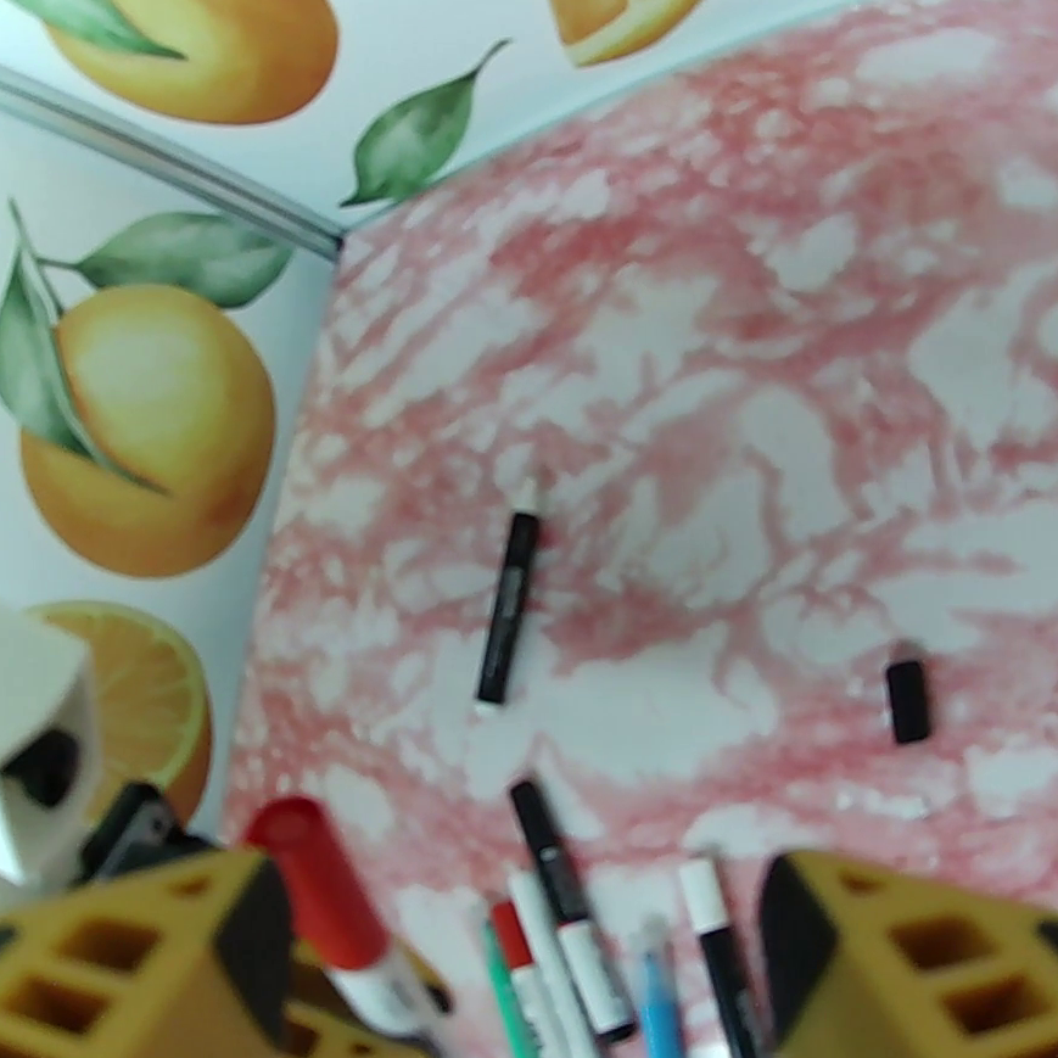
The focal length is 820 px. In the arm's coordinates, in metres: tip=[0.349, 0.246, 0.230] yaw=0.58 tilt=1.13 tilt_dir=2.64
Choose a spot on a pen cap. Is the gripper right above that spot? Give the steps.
Pen cap: at (700, 880)
Spot straight below the gripper: (987, 836)
Gap right in the picture ≈ -0.120 m
Gap up in the picture ≈ -0.003 m
Picture right, in the arm's axes = (cos(yaw), sin(yaw)) = (cos(0.58), sin(0.58)) = (0.836, 0.548)
Picture up, in the arm's axes = (-sin(yaw), cos(yaw)) = (-0.548, 0.836)
Move = gap right * picture right + gap up * picture up = -0.120 * (0.836, 0.548) + (-0.003) * (-0.548, 0.836) = (-0.099, -0.068) m
New position = tip + move = (0.349, 0.246) + (-0.099, -0.068) = (0.250, 0.178) m
Distance to move = sqrt((-0.099)^2 + (-0.068)^2) = 0.120 m
Lined up (within 0.02 m)? 0.120 >= 0.02, so no
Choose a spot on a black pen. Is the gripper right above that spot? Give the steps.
Black pen: at (603, 997)
Spot straight below the gripper: (987, 836)
Gap right in the picture ≈ -0.173 m
Gap up in the picture ≈ -0.059 m
Picture right, in the arm's axes = (cos(yaw), sin(yaw)) = (cos(0.58), sin(0.58)) = (0.836, 0.548)
Picture up, in the arm's axes = (-sin(yaw), cos(yaw)) = (-0.548, 0.836)
Move = gap right * picture right + gap up * picture up = -0.173 * (0.836, 0.548) + (-0.059) * (-0.548, 0.836) = (-0.112, -0.144) m
New position = tip + move = (0.349, 0.246) + (-0.112, -0.144) = (0.237, 0.102) m
Distance to move = sqrt((-0.112)^2 + (-0.144)^2) = 0.182 m
Lined up (within 0.02 m)? 0.182 >= 0.02, so no
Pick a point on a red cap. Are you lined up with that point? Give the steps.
Red cap: at (337, 923)
Spot straight below the gripper: (987, 836)
Gap right in the picture ≈ -0.061 m
Gap up in the picture ≈ -0.007 m
Picture right, in the arm's axes = (cos(yaw), sin(yaw)) = (cos(0.58), sin(0.58)) = (0.836, 0.548)
Picture up, in the arm's axes = (-sin(yaw), cos(yaw)) = (-0.548, 0.836)
Move = gap right * picture right + gap up * picture up = -0.061 * (0.836, 0.548) + (-0.007) * (-0.548, 0.836) = (-0.047, -0.039) m
New position = tip + move = (0.349, 0.246) + (-0.047, -0.039) = (0.302, 0.207) m
Distance to move = sqrt((-0.047)^2 + (-0.039)^2) = 0.061 m
Lined up (within 0.02 m)? 0.061 >= 0.02, so no
